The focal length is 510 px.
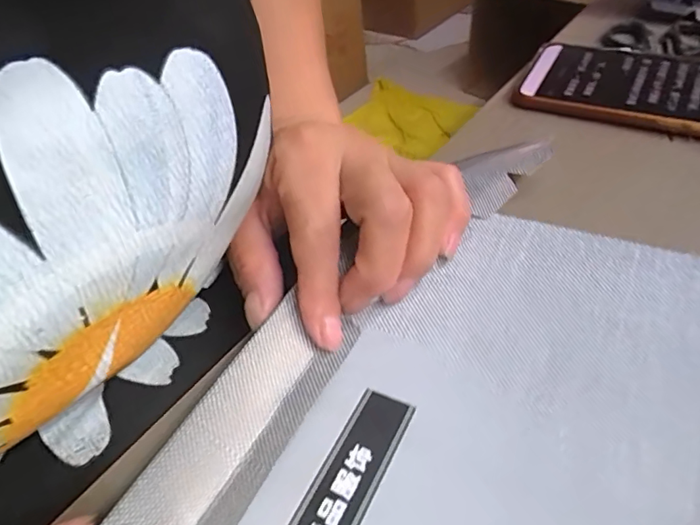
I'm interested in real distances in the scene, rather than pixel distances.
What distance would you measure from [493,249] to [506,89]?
0.563 feet

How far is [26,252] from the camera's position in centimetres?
12.6

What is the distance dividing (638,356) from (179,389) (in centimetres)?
17.4

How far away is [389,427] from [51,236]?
116 millimetres

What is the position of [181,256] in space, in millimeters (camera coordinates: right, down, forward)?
(-53, -2, 166)

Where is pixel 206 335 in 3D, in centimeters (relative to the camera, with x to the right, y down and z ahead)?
(-6.0, 3.1, 22.1)

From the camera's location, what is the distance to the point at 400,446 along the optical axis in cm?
16.9

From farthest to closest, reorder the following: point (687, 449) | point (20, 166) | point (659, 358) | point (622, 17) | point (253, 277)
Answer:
point (622, 17), point (253, 277), point (659, 358), point (687, 449), point (20, 166)

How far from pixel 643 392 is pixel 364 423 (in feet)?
0.32

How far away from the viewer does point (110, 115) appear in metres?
0.14

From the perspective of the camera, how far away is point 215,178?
162 mm

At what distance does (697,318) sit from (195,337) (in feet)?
0.64

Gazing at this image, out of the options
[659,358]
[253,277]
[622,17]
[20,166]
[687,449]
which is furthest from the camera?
[622,17]

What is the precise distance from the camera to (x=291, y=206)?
19.6 centimetres

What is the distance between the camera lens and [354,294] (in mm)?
197

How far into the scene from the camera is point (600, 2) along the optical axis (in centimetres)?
42.0

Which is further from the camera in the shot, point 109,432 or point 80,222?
point 109,432

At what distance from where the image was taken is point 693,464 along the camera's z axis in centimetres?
14.7

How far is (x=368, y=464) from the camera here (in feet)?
0.54

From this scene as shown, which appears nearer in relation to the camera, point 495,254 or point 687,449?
point 687,449

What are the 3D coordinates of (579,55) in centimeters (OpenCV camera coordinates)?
(16.1, -14.5, 34.5)

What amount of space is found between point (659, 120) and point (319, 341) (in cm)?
24.0
